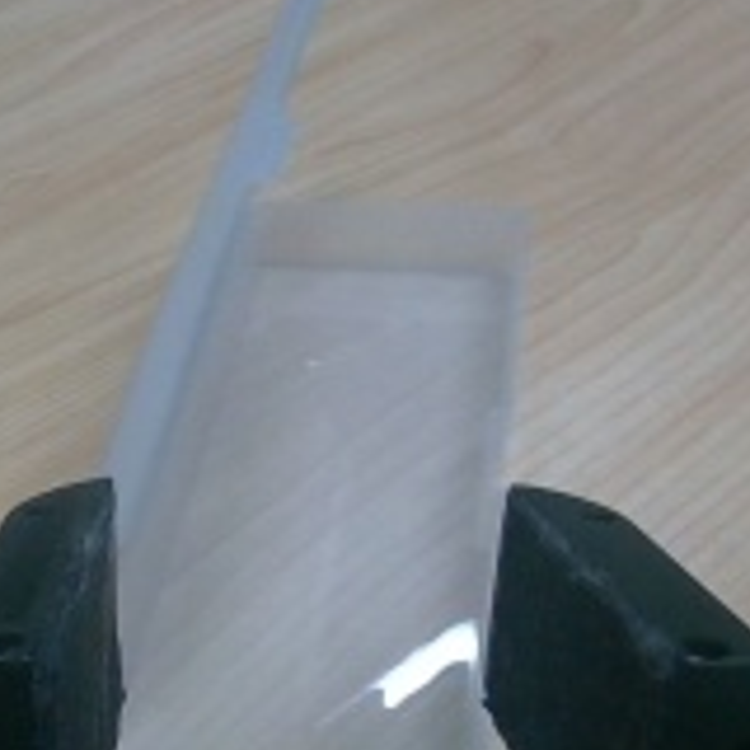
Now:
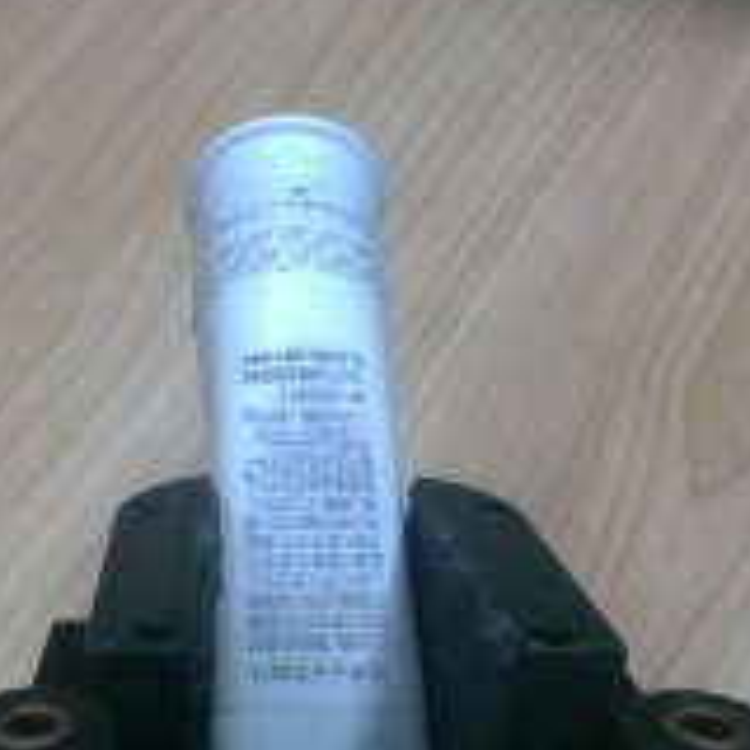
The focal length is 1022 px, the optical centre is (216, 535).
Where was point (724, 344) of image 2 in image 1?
out of view
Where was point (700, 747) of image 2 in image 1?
on the gripper
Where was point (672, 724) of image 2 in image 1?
on the gripper
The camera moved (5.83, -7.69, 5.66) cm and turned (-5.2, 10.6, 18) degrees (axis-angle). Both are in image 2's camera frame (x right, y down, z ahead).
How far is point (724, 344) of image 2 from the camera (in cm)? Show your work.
In image 1: out of view, so can't triangulate
Depth by eye ≈ 19.0 cm
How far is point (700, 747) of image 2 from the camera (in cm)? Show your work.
In image 1: it moves with the camera, so can't triangulate
Depth by eye ≈ 7.1 cm
